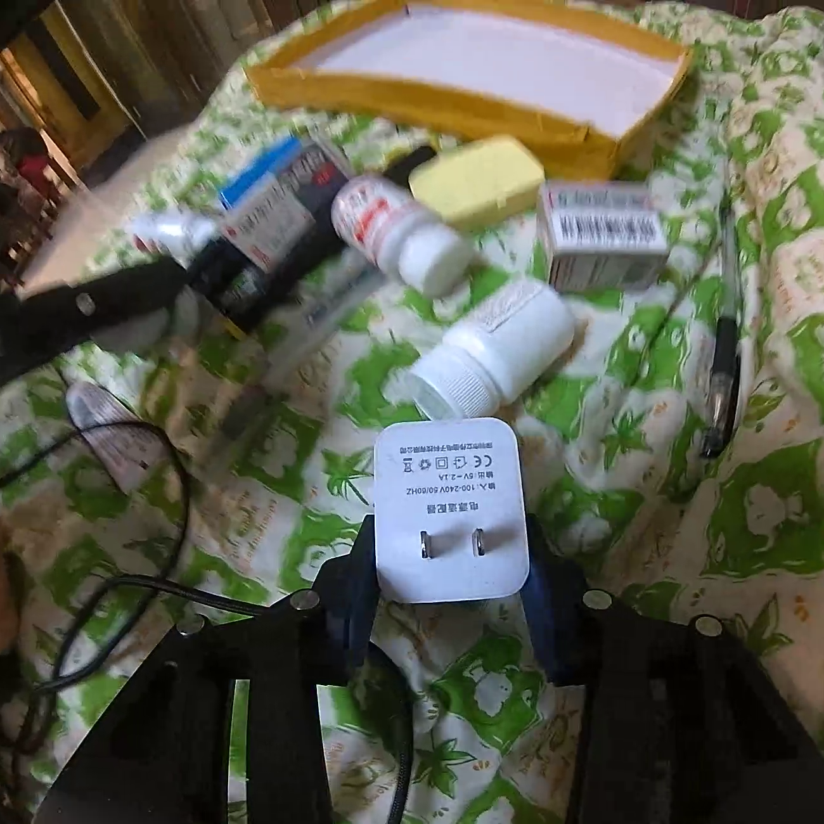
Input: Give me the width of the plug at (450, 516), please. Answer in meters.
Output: 0.041
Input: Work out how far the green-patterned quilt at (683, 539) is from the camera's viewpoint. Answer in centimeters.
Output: 10.1
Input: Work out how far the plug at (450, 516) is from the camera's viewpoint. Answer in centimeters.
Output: 10.3
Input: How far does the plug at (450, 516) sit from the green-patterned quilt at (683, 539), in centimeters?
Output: 7.3
